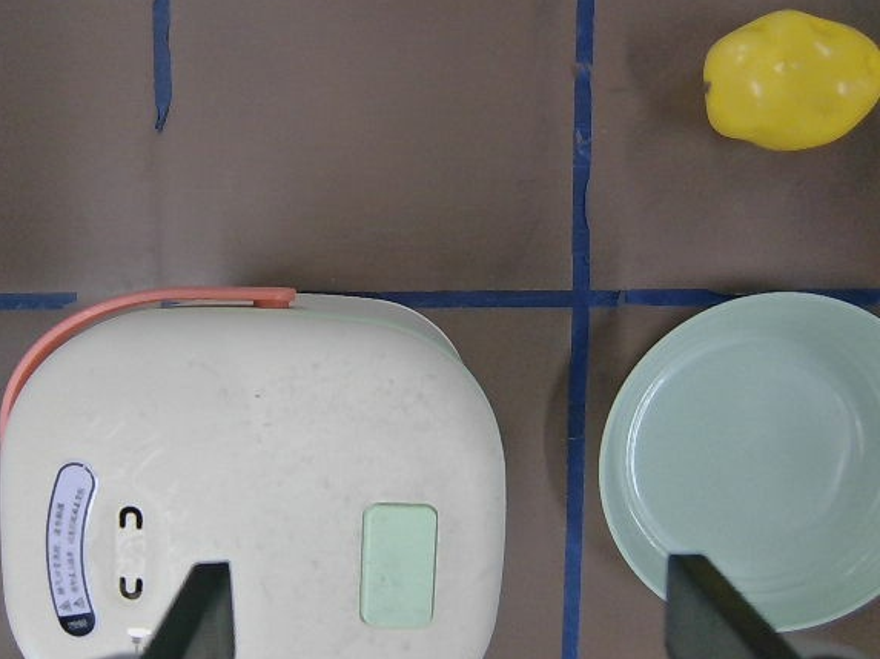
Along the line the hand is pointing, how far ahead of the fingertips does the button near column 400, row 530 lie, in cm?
Approximately 8.5 cm.
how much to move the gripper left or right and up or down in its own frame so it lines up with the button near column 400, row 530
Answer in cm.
1.0 cm to the left, 2.4 cm down.
